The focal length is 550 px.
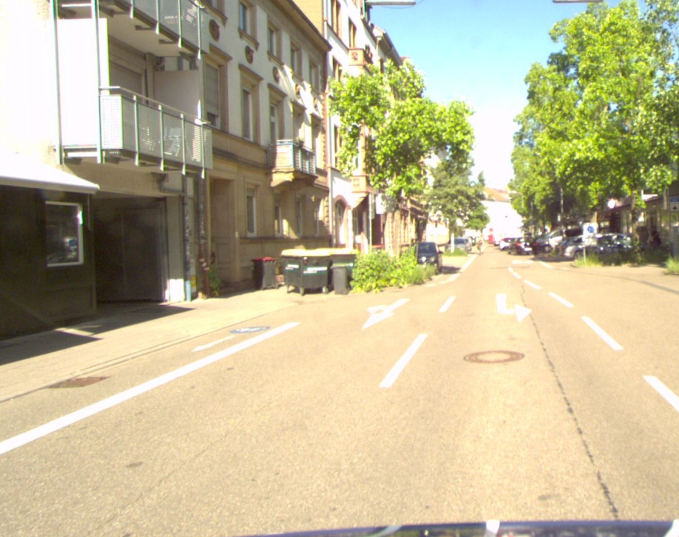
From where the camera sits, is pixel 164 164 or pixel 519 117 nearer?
pixel 164 164

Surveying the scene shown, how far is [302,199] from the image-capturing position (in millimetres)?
24956

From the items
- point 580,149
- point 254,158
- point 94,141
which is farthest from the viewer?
point 580,149

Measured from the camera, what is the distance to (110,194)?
46.0 ft

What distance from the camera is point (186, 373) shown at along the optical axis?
864cm

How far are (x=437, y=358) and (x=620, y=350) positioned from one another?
257cm

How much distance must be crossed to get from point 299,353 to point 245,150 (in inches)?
467

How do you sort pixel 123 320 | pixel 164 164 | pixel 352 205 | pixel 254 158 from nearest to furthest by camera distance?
pixel 164 164
pixel 123 320
pixel 254 158
pixel 352 205

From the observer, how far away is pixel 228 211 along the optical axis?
1875 centimetres

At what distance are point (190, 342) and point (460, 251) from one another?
112 ft

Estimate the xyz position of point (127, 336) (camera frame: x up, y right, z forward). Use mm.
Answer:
(-1247, -3713, 12094)

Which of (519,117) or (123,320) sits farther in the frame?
(519,117)

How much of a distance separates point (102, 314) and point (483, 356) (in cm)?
1072

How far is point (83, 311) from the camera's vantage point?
1285 centimetres

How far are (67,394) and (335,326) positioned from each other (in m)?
4.81

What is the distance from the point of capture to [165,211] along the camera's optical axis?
1619 cm

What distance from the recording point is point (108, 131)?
37.9ft

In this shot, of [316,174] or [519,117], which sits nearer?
[316,174]

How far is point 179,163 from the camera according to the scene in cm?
1344

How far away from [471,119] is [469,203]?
24961 mm

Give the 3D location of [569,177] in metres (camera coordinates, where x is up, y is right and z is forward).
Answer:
(4.41, 11.26, 25.13)

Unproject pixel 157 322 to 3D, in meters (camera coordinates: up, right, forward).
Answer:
(-1.13, -3.59, 13.49)

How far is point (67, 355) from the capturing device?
10495 millimetres
